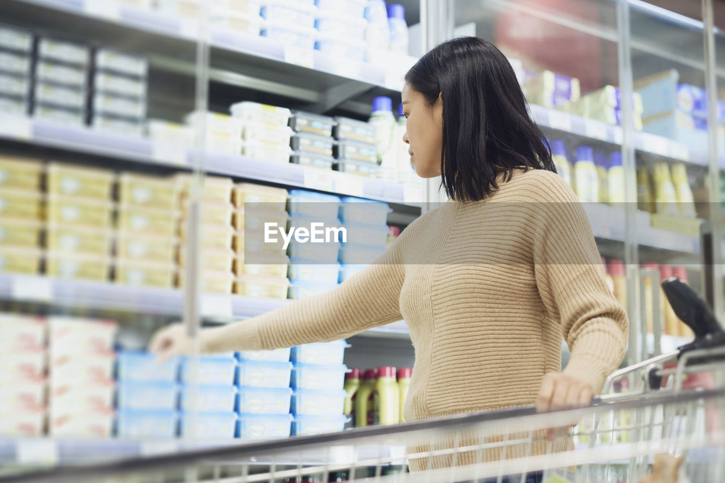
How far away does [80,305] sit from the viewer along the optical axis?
41.4 inches

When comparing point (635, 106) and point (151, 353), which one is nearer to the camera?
point (151, 353)

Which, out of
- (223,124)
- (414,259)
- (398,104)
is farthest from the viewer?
(398,104)

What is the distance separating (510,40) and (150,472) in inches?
99.4

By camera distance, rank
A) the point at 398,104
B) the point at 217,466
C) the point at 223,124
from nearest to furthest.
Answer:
the point at 217,466 < the point at 223,124 < the point at 398,104

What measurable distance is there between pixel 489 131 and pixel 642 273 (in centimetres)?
150

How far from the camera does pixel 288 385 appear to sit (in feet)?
7.60

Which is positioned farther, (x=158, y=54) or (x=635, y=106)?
(x=635, y=106)

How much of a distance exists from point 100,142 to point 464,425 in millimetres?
624

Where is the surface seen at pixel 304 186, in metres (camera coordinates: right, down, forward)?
(-0.17, -0.16, 2.41)

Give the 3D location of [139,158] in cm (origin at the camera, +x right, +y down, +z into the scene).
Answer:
(-31, -11, 111)

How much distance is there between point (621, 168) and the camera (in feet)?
9.99

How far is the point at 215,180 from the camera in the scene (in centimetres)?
223

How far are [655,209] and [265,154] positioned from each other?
153 cm

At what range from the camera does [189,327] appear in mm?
1115

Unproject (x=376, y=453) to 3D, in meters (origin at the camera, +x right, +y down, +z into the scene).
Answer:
(0.04, 0.63, 2.40)

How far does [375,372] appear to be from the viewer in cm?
254

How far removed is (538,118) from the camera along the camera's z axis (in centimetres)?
276

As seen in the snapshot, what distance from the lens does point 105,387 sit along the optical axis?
41.3 inches

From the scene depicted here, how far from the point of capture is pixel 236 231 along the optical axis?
7.38ft

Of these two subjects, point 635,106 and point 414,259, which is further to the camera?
point 635,106

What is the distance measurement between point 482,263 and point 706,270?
1.45 m

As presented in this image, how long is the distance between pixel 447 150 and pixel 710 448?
758 millimetres
